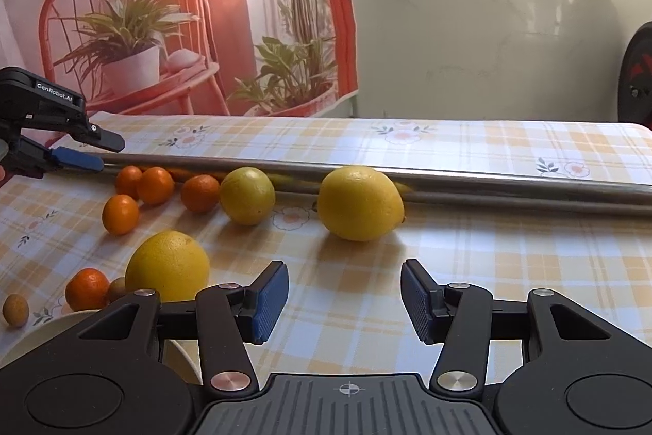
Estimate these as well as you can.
Switching sharp focus from the orange near (87, 288) to the oranges, should the focus distance move farther or nearer?
A. farther B. nearer
A. farther
If the image were displayed upside down on a monitor, which of the oranges or the orange near (87, 288) would a viewer see further up the screen?
A. the oranges B. the orange
B. the orange
If you crop this photo from the bottom edge upward, is the oranges the last of the two to be cut away, compared with the orange near (87, 288)?
A. no B. yes
B. yes
After spinning the image half a turn, is the oranges on the left-hand side?
A. no B. yes
A. no
